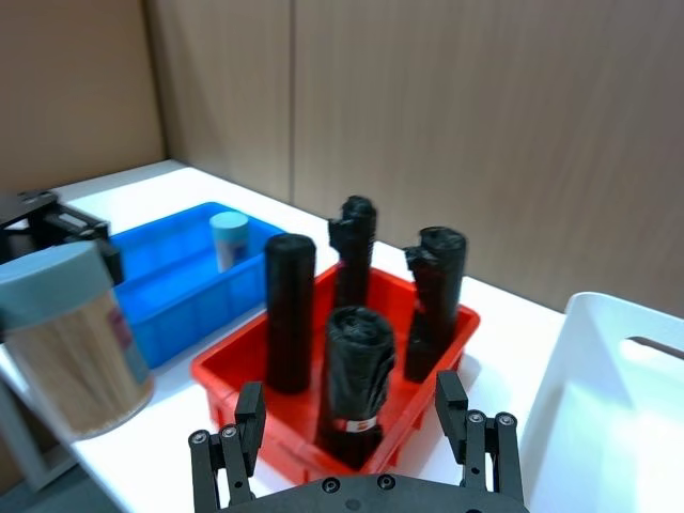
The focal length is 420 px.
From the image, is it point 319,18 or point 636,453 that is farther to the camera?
point 319,18

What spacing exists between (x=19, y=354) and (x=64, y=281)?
3.4cm

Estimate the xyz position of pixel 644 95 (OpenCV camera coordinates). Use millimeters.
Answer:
(314, -166, 429)

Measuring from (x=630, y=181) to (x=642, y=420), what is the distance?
9.96 inches

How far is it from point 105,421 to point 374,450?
0.609 ft

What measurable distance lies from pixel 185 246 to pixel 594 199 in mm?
539

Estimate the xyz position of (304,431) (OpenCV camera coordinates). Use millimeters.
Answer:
(-33, 158, 380)

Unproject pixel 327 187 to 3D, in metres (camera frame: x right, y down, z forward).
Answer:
(-0.021, -0.121, 0.732)

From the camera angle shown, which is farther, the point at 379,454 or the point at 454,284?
the point at 454,284

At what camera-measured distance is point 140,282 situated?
558 millimetres

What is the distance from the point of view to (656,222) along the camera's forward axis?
1.526 ft

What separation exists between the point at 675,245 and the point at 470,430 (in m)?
0.473

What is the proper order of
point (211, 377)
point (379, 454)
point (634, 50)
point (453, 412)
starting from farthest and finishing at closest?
point (634, 50) > point (211, 377) > point (379, 454) > point (453, 412)

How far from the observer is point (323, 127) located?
0.689 m

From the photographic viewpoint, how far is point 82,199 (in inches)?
30.22

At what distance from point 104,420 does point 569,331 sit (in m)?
0.403

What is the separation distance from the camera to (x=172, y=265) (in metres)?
0.593

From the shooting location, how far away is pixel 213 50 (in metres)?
0.761

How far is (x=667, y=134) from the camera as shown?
430mm

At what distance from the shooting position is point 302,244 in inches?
13.68

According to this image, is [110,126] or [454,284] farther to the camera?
[110,126]

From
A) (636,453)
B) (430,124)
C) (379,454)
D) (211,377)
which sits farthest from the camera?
(430,124)

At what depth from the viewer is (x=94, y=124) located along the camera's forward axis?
81.0 centimetres
